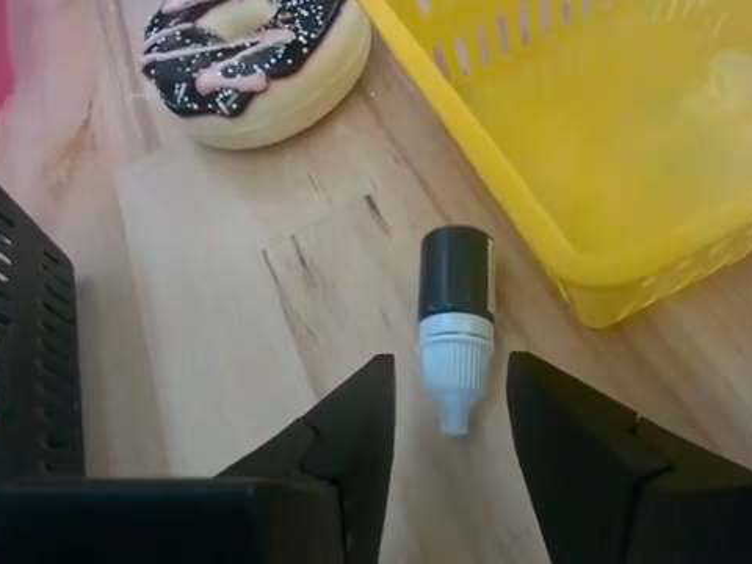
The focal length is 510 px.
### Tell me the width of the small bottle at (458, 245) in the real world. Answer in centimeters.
1.7

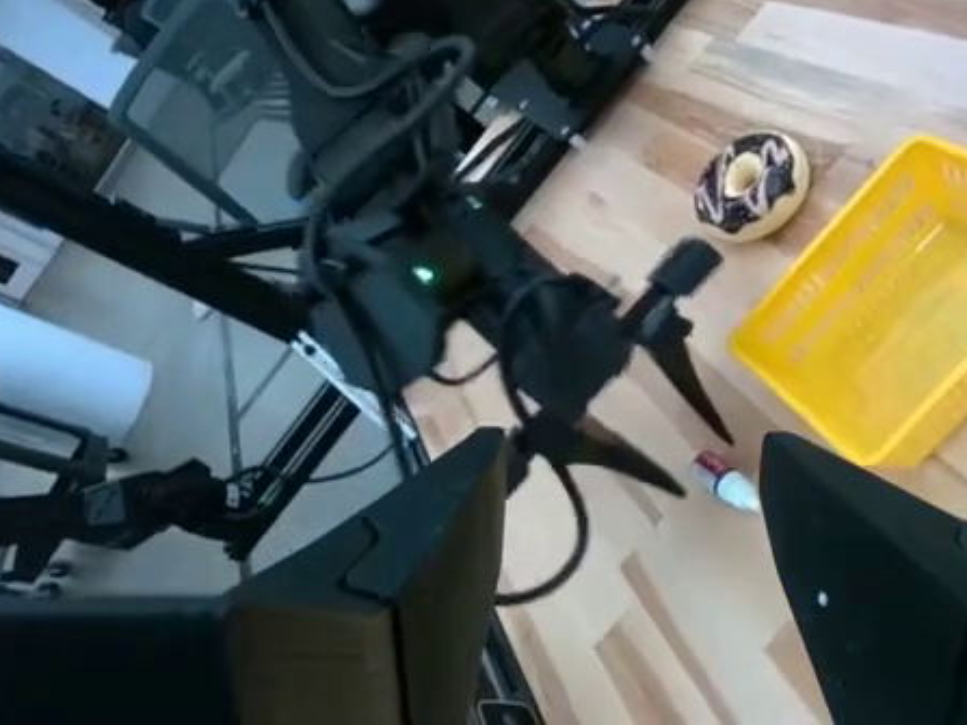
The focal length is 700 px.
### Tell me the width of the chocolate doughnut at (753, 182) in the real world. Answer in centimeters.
8.1

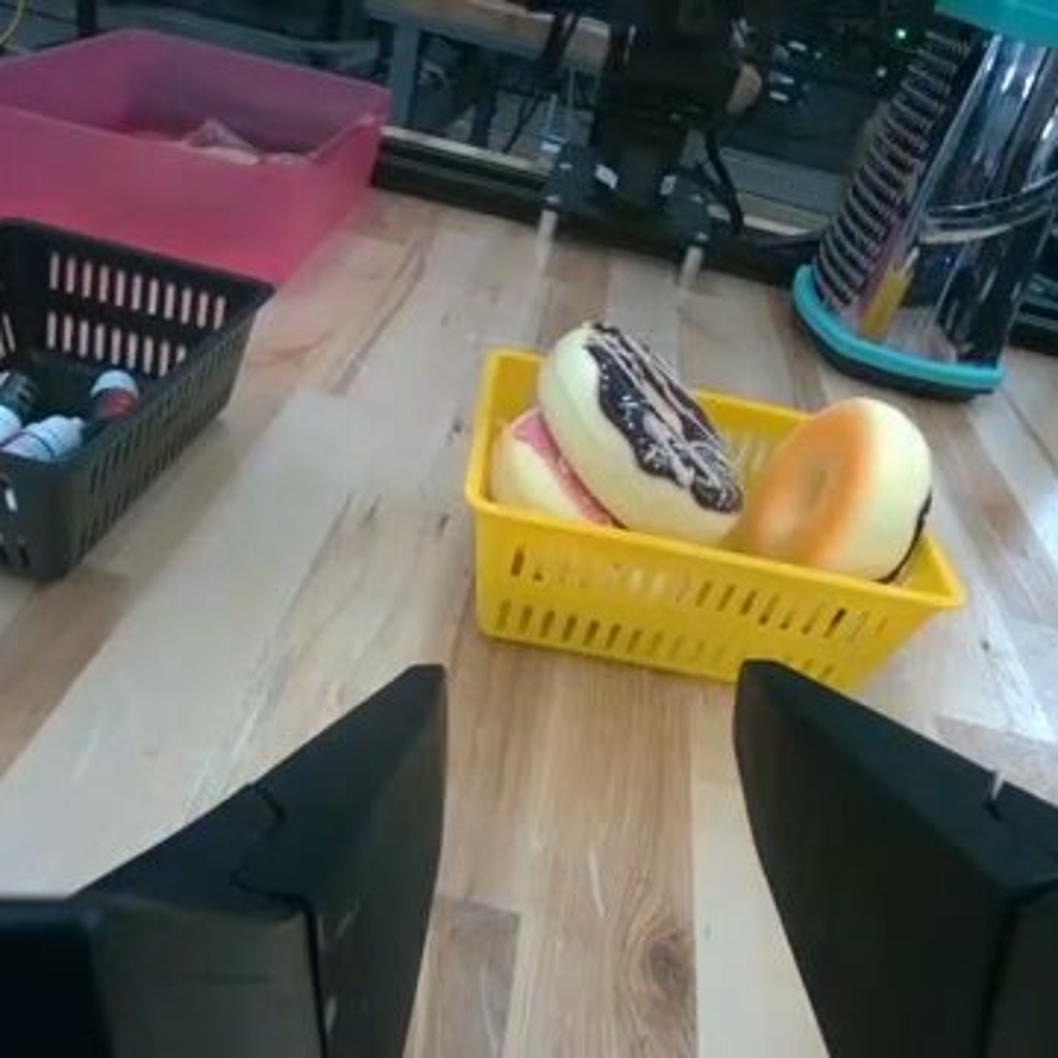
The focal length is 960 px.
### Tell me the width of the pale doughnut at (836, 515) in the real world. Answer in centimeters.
5.8

